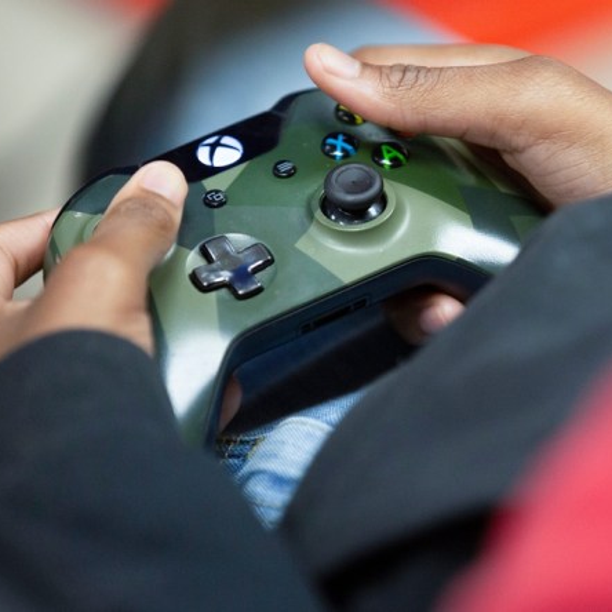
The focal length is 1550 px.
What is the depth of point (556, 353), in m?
0.31
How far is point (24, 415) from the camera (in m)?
0.35
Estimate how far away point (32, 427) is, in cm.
34.5
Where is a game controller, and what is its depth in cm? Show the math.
Position in the image: (305, 235)
Edge pixels: (48, 272), (503, 177)
Size in pixels = √((503 - 48)² + (272 - 177)²) = 465 px
True size ≈ 13.5 cm
Distance = focal length × true size / size in pixels = 1550 × 13.5 / 465 = 45.0 cm
